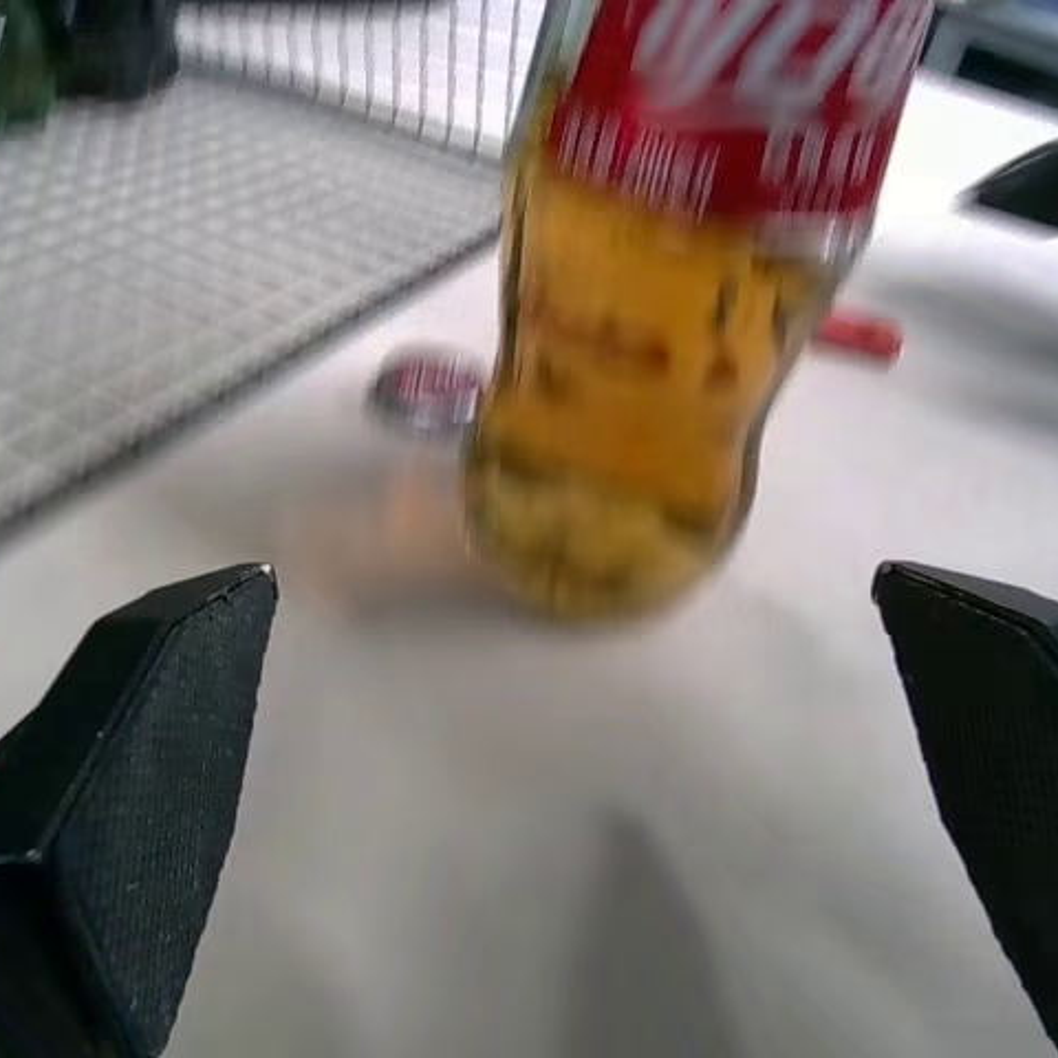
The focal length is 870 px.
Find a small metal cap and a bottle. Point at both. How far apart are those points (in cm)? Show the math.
Small metal cap: at (424, 395), depth ≈ 20.1 cm
Bottle: at (704, 142), depth ≈ 11.2 cm
Gap across the image ≈ 4.8 cm
Depth gap = 20.1 - 11.2 = 8.9 cm
Total distance = √(gap across the image² + depth gap²) = √(4.8² + 8.9²) = 10.1 cm
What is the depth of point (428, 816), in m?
0.123
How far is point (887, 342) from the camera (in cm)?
25.4
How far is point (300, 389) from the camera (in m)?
0.198
